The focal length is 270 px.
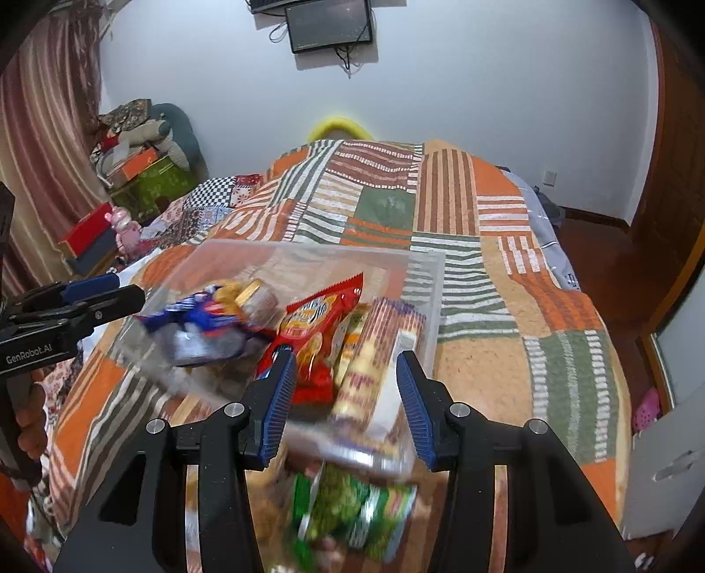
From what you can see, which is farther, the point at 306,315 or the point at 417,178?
the point at 417,178

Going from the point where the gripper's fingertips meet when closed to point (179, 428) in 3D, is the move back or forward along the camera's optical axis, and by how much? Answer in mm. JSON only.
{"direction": "back", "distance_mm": 62}

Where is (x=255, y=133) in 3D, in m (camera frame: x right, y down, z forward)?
(-0.511, -0.911, 1.308)

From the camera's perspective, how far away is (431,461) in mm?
61

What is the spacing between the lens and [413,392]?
0.086 metres

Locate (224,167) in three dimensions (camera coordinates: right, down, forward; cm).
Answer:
(-76.7, -79.4, 148.3)

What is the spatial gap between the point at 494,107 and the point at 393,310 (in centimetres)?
144.9

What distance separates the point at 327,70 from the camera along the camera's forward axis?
1.018 meters

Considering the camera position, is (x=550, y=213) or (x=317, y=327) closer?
(x=317, y=327)

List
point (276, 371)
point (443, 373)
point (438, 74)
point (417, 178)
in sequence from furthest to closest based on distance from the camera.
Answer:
1. point (438, 74)
2. point (417, 178)
3. point (443, 373)
4. point (276, 371)

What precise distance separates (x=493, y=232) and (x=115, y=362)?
2.081 feet

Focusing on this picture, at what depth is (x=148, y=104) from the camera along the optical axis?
109.5 cm

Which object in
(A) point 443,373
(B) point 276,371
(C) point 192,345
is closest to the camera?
(B) point 276,371

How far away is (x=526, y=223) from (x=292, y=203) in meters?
0.429

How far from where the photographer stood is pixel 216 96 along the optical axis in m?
1.133

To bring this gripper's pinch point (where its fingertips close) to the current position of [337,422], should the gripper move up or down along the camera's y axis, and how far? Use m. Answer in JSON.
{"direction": "down", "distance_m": 0.037}

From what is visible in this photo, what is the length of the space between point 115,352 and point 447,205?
615mm

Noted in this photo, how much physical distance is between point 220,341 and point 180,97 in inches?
71.09

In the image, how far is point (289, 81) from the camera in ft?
3.530

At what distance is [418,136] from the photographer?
1224 millimetres

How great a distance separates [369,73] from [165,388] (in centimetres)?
143.9

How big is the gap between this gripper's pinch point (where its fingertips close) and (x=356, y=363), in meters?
0.042

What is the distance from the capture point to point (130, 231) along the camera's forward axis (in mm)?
797

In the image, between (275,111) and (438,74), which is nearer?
(438,74)

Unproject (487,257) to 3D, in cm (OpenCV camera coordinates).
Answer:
(22.7, -5.6, 38.8)

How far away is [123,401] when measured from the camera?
0.212 metres

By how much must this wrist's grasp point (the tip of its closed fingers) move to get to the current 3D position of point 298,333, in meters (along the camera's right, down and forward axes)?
(-0.035, -0.007, 0.065)
